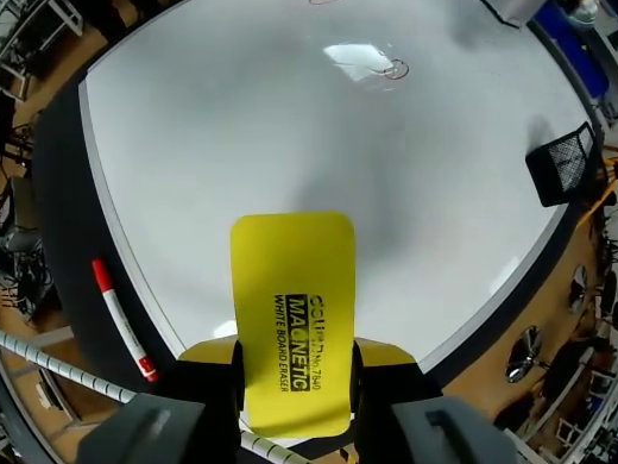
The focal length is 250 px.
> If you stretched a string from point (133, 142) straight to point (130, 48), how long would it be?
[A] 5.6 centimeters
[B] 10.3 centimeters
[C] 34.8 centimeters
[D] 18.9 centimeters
D
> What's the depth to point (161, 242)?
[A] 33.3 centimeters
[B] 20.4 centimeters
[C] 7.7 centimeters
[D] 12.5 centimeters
B
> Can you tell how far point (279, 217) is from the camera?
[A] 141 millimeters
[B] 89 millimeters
B
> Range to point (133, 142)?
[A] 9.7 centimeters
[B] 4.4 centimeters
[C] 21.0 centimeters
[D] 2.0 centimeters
C
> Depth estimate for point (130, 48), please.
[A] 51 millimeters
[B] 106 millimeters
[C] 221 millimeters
C
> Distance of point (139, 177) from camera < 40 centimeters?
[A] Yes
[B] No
A
